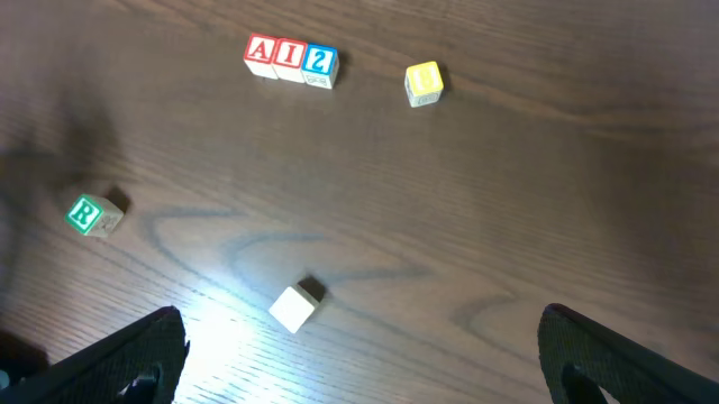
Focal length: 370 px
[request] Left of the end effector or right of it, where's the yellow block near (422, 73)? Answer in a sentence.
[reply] The answer is right.
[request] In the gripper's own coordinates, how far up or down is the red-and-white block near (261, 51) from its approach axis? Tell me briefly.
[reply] 2.2 in up in the wrist view.
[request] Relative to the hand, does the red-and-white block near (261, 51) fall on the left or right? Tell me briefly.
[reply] Left, no doubt.
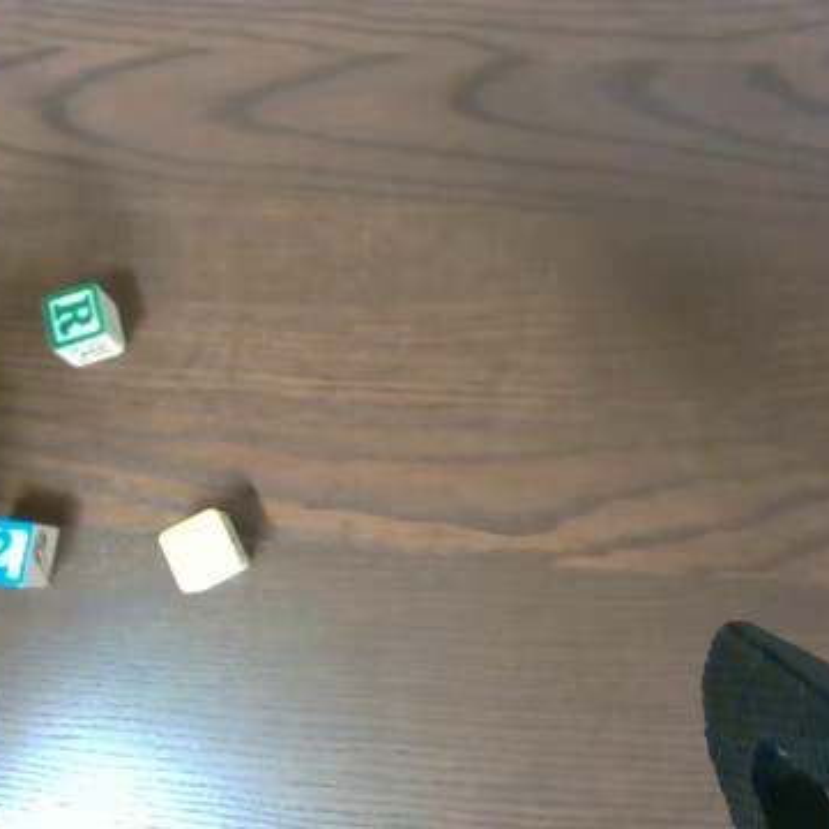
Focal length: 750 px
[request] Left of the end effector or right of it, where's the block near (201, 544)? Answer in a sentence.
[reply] The answer is left.
